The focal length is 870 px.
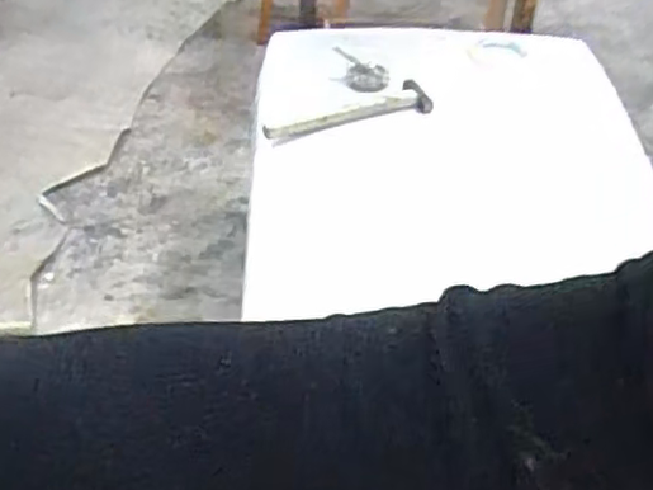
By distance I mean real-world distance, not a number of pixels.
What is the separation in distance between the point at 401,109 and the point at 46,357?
98.5cm

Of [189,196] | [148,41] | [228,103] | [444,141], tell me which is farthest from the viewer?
[148,41]

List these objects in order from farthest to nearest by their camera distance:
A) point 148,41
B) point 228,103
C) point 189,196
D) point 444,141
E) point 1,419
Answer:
point 148,41
point 228,103
point 189,196
point 444,141
point 1,419

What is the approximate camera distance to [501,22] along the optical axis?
1.669 m

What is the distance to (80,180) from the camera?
2126mm

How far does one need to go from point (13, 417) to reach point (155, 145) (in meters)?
2.052

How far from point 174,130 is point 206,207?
27.3 cm

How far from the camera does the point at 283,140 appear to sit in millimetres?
1133

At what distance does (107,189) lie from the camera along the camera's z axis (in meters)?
2.130

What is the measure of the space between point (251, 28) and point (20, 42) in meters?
0.722

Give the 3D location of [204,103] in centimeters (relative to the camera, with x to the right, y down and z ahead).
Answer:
(-34.2, -39.7, 243.9)

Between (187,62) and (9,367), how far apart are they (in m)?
2.281

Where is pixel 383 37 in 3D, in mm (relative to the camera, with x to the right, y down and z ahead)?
(89, -323, 1353)

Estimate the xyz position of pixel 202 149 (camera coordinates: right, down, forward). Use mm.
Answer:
(-312, -241, 2181)

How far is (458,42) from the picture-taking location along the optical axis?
4.440 ft

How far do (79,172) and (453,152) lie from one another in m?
1.100

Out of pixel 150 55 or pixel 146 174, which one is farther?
pixel 150 55

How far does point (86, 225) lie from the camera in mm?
2115

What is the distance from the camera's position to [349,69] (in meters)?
1.238

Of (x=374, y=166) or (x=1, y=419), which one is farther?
(x=374, y=166)

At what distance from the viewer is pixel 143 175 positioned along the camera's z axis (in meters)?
2.183

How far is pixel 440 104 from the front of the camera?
119.6cm

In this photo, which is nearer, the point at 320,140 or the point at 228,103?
the point at 320,140
